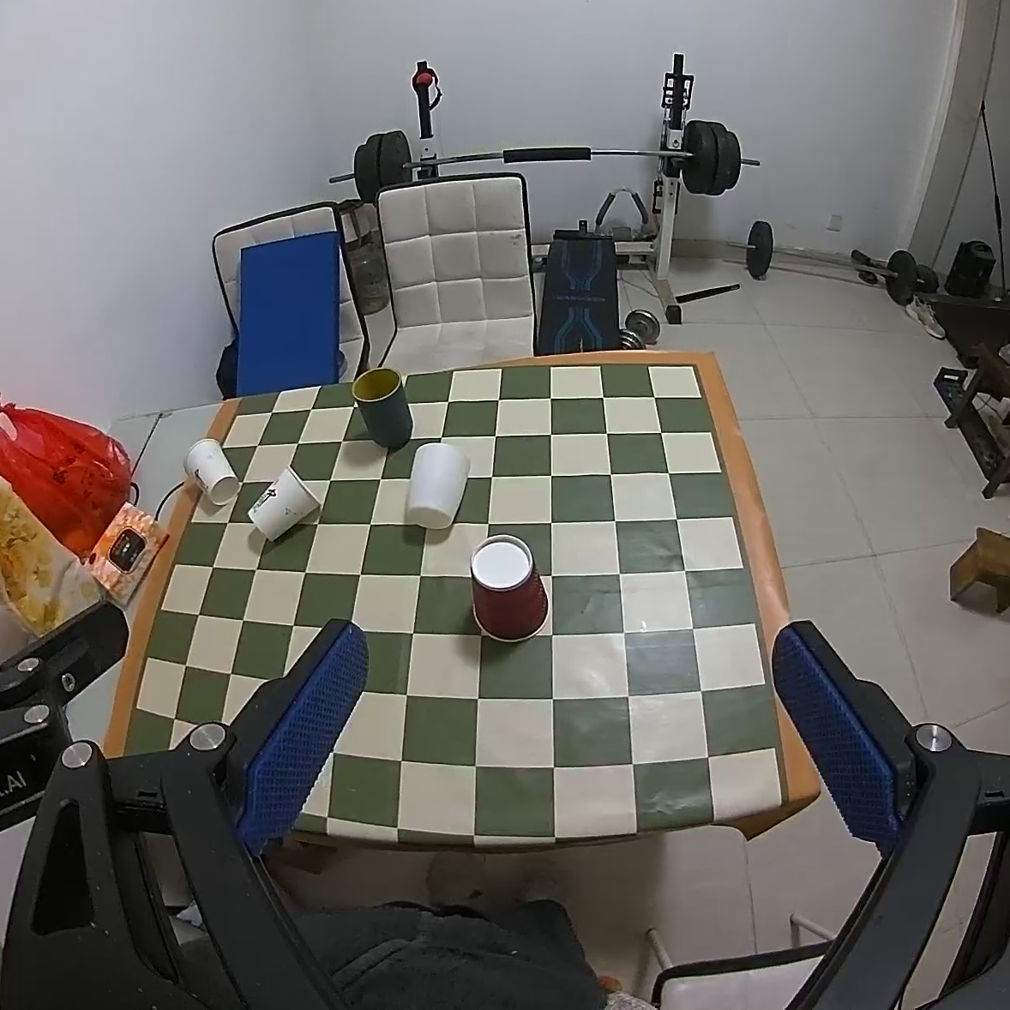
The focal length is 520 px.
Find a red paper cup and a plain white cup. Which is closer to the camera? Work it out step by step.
Red paper cup: at (509, 592), depth ≈ 51.5 cm
Plain white cup: at (437, 483), depth ≈ 67.9 cm
Compare the depths: 51.5 < 67.9
Closer: red paper cup
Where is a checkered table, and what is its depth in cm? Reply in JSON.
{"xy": [486, 753], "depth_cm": 49.1}
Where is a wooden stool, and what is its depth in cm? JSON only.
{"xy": [996, 569], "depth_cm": 115.9}
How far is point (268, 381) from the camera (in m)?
1.141
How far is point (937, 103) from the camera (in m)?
1.667
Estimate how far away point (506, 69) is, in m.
1.593
